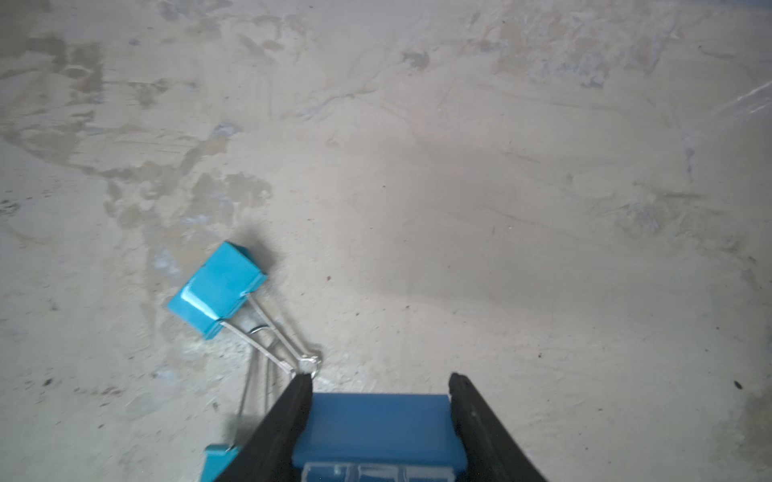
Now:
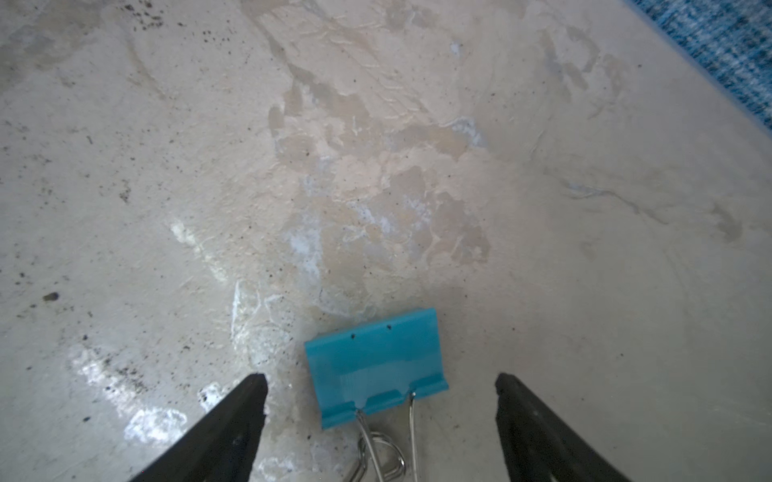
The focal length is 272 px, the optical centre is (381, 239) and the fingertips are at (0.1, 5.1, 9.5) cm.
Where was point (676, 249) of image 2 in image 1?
[390, 100]
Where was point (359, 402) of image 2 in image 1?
[219, 314]
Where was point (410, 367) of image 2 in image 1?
[235, 280]
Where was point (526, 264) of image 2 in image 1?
[298, 179]
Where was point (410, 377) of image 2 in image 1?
[241, 285]
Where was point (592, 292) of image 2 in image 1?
[347, 164]
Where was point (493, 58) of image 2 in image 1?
[216, 76]
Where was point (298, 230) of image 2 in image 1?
[155, 257]
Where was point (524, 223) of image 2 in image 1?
[284, 156]
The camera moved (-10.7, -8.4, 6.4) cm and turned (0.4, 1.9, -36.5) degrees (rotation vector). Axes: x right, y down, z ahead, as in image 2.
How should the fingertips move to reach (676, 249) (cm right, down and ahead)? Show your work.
Same point in image 1: (390, 100)
Lens distortion: small
Without the rotation = (390, 100) rotated by (-0.4, -1.9, 36.5) degrees = (461, 133)
Disparity in x = 461 - 676 = -215 px
Pixels from centre = 461 - 381 = 80 px
Depth = (focal length × move right - pixels from centre × move ahead) / disparity = (272 × (-10.7) - 80 × 6.4) / (-215) = (-2910.4 - 512) / (-215) = -3422.4 / (-215) = 15.9 cm
Right of the camera ≈ 17.4 cm
Down from the camera ≈ 0.6 cm
From the fingertips = (right, down, depth) - fingertips = (17.4, 0.6, 15.9) - (0.1, 5.1, 9.5) = (17.3, -4.5, 6.4) cm
Between the fingers? no
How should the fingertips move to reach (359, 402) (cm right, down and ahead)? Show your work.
Same point in image 1: (219, 314)
Lens distortion: small
Without the rotation = (219, 314) rotated by (-0.4, -1.9, 36.5) degrees = (193, 201)
Disparity in y = 201 - 402 = -201 px
Pixels from centre = 201 - 239 = -38 px
Depth = (focal length × move down - pixels from centre × move ahead) / disparity = (272 × (-8.4) - (-38) × 6.4) / (-201) = (-2284.8 - (-243.2)) / (-201) = -2041.6 / (-201) = 10.2 cm
Right of the camera ≈ -0.8 cm
Down from the camera ≈ 5.8 cm
From the fingertips = (right, down, depth) - fingertips = (-0.8, 5.8, 10.2) - (0.1, 5.1, 9.5) = (-0.9, 0.7, 0.7) cm
Between the fingers? yes
